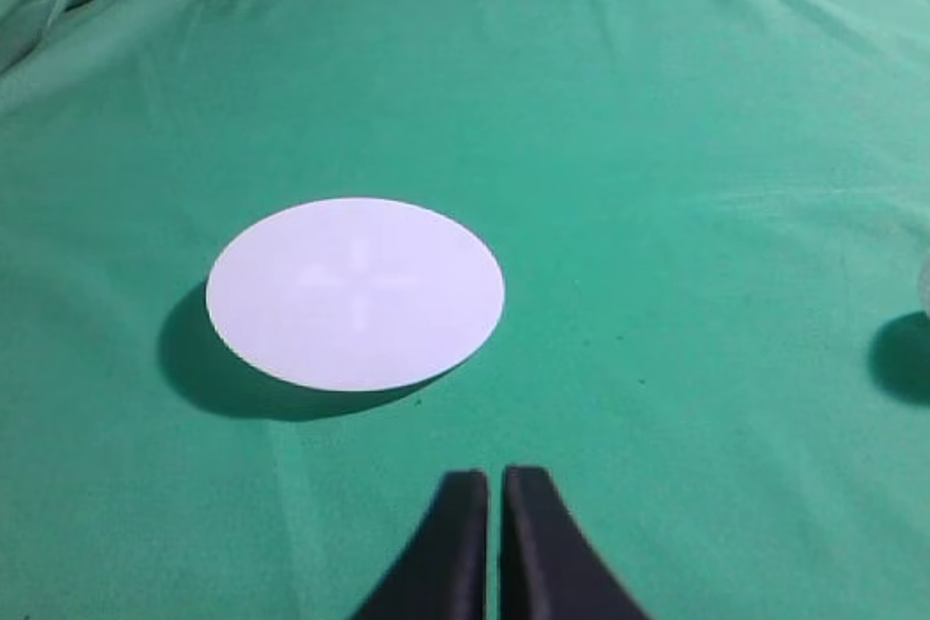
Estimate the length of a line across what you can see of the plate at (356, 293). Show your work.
Physical size ≈ 11.8 cm
Edges: (206, 294), (504, 294)
Apparent size = 504 - 206 = 298 px
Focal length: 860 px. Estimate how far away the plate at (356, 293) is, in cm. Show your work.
Distance from the camera = focal length · physical size / apparent size = 860 · 11.8 / 298 = 34.1 cm
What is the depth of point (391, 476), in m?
0.28
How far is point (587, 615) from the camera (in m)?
0.08
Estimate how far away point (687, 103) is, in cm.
47.2
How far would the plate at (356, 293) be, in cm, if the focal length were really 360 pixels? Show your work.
Distance from the camera = focal length · physical size / apparent size = 360 · 11.8 / 298 = 14.3 cm
